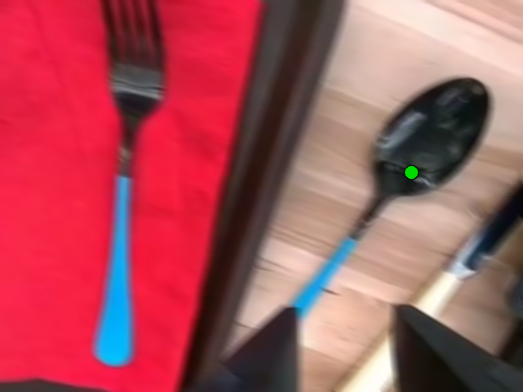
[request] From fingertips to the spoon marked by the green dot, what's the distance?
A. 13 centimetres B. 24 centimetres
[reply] A
